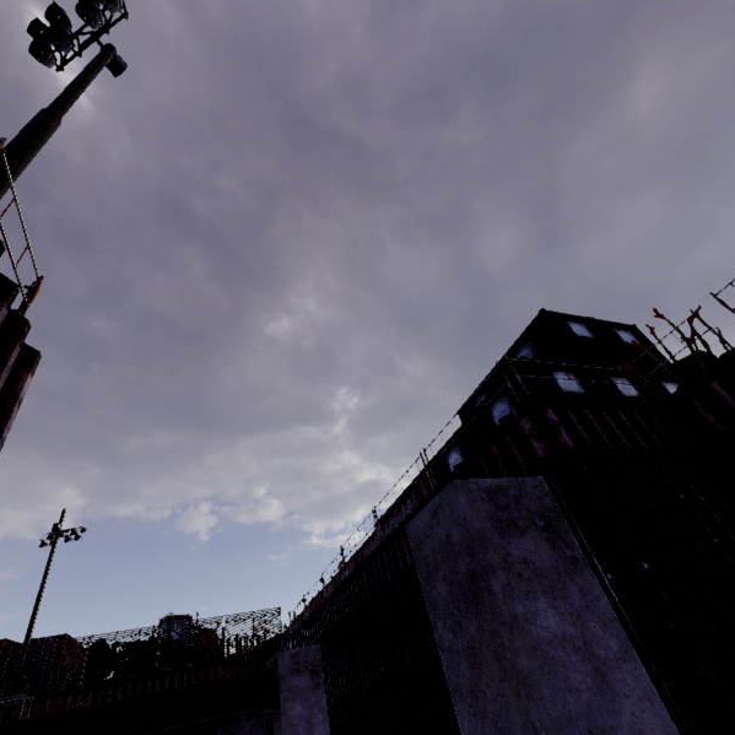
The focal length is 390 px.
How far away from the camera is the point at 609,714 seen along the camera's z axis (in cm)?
149

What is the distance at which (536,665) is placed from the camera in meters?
1.52

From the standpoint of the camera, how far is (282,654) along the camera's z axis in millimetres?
5314

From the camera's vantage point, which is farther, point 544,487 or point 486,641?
point 544,487

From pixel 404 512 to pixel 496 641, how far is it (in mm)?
15908

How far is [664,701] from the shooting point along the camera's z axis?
5.24 metres

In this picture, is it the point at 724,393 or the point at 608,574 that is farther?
the point at 724,393

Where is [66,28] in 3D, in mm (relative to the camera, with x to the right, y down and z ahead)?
(-7991, -8978, 10471)

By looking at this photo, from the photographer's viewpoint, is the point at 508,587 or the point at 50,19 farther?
the point at 50,19

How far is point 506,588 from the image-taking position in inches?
66.8

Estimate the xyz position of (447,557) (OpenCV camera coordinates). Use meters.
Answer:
(0.40, 0.97, 1.99)

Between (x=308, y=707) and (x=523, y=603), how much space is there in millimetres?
5008

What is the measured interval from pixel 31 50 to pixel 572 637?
15859 millimetres

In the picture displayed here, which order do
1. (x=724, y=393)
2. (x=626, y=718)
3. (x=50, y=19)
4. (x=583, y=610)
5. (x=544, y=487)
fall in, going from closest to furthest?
(x=626, y=718) < (x=583, y=610) < (x=544, y=487) < (x=724, y=393) < (x=50, y=19)

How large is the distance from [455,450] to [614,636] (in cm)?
1233

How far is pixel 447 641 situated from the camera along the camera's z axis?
1.93 metres

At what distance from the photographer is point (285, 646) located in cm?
2406

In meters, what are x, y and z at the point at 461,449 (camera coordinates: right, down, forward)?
(3.21, 2.82, 13.42)

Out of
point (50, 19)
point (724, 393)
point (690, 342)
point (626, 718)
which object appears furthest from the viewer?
point (50, 19)

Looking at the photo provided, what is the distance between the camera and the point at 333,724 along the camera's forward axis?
15778 mm

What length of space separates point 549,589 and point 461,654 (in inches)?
20.3

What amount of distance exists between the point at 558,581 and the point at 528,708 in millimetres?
538

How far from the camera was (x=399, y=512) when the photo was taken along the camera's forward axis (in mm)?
17053
